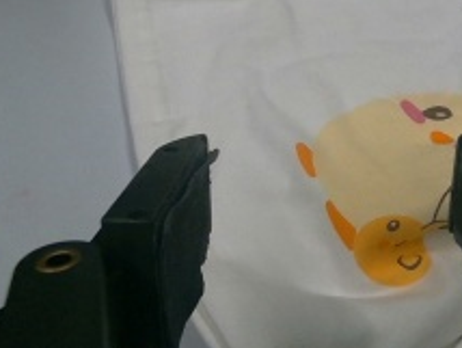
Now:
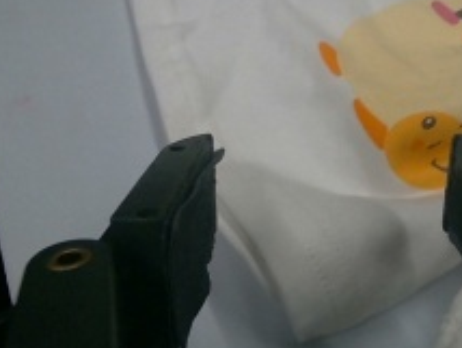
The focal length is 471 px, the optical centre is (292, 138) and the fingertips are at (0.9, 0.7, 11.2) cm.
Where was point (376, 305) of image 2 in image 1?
out of view
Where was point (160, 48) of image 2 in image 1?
[152, 145]
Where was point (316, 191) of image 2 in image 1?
[289, 291]
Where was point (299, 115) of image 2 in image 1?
[276, 215]
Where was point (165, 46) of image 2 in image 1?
[156, 143]
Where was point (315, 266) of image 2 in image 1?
out of view
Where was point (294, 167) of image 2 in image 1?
[270, 267]
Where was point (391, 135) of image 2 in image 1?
[360, 236]
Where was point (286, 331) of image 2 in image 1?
out of view
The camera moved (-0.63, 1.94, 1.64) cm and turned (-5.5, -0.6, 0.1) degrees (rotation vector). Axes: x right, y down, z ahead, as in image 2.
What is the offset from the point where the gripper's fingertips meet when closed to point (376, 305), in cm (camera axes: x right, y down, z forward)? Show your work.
Match in image 1: out of view, so can't triangulate
Estimated depth ≈ 12.4 cm
Right of the camera = (x - centre x) × depth / focal length = (376 - 292) × 12.4 / 471 = 2.2 cm
Down from the camera = (y - centre y) × depth / focal length = (305 - 138) × 12.4 / 471 = 4.4 cm
Offset = (right, down, depth) - fingertips = (2.2, 4.4, 12.4) - (0.9, 0.7, 11.2) = (1.3, 3.7, 1.2) cm
Is that point where the fingertips would close? no
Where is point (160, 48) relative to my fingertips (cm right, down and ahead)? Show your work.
Match in image 1: (152, 145)
Lens distortion: small
Without the rotation = (152, 145) rotated by (5.5, 0.6, -0.1) degrees = (157, 100)
Parallax in y = 100 - 48 = 52 px
Pixels from centre = 100 - 138 = -38 px
Depth = (focal length × move down - pixels from centre × move ahead) / parallax = (471 × 1.94 - (-38) × 1.64) / 52 = (913.74 - (-62.32)) / 52 = 976.06 / 52 = 18.8 cm
Right of the camera = (x - centre x) × depth / focal length = (160 - 292) × 18.8 / 471 = -5.3 cm
Down from the camera = (y - centre y) × depth / focal length = (48 - 138) × 18.8 / 471 = -3.6 cm
Offset = (right, down, depth) - fingertips = (-5.3, -3.6, 18.8) - (0.9, 0.7, 11.2) = (-6.2, -4.3, 7.6) cm
Is that point where the fingertips would close? no
